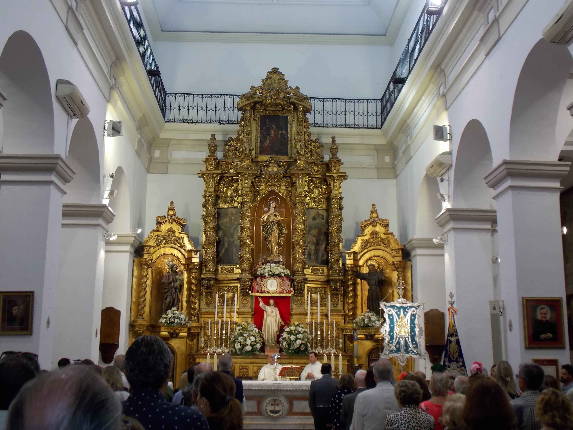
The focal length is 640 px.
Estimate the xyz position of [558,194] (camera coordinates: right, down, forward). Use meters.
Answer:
(3.82, -0.29, 8.96)

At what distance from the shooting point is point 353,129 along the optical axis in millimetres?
16922

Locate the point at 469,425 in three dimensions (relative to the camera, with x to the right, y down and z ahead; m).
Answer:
(1.00, 1.15, 3.49)

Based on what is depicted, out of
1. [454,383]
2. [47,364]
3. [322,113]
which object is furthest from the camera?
[322,113]

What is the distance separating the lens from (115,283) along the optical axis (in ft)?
46.6

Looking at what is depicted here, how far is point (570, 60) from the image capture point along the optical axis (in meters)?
8.11

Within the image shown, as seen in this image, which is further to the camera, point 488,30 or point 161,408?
point 488,30

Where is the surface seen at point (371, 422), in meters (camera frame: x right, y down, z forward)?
(0.68, 1.67, 5.11)

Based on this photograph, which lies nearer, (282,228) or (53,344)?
(53,344)

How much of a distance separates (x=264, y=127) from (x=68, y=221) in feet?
19.3

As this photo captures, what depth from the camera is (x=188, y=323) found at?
14398mm

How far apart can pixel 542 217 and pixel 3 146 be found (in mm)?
7644

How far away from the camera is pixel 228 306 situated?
1504cm

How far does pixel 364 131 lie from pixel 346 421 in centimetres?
1162

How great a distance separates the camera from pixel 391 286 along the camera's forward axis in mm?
15062

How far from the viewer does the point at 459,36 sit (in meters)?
10.9

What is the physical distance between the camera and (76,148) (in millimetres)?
11398

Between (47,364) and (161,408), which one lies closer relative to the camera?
(161,408)

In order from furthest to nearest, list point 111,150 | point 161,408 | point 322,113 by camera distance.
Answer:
point 322,113 → point 111,150 → point 161,408

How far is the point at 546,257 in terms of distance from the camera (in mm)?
8727

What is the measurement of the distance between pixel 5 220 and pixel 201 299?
6.86m

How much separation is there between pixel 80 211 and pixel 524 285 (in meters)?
7.69

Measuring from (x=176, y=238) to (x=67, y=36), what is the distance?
667cm
